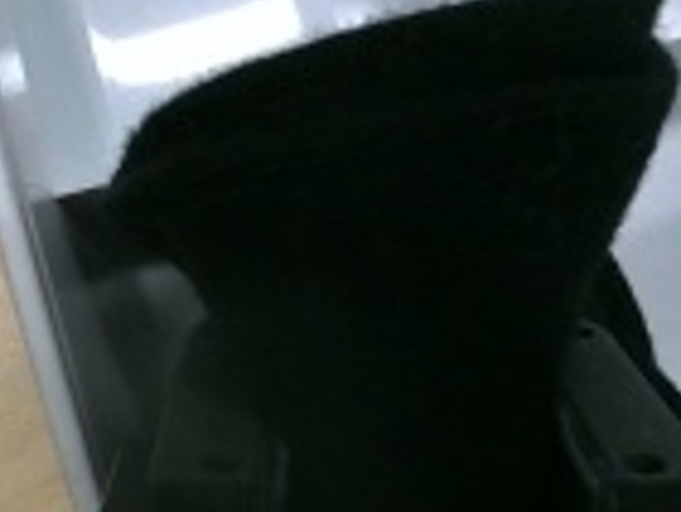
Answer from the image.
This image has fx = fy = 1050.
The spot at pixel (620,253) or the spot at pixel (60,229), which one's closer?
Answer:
The spot at pixel (60,229) is closer.
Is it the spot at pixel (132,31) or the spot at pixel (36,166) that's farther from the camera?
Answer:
The spot at pixel (132,31), by depth.
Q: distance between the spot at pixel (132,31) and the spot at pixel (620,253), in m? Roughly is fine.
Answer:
About 0.09 m apart.
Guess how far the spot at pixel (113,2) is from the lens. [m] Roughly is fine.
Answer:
Looks like 0.17 m.
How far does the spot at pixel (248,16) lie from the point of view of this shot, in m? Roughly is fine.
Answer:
Roughly 0.18 m from the viewpoint.
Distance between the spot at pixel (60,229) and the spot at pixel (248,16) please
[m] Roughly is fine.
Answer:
Around 0.07 m, point to point.
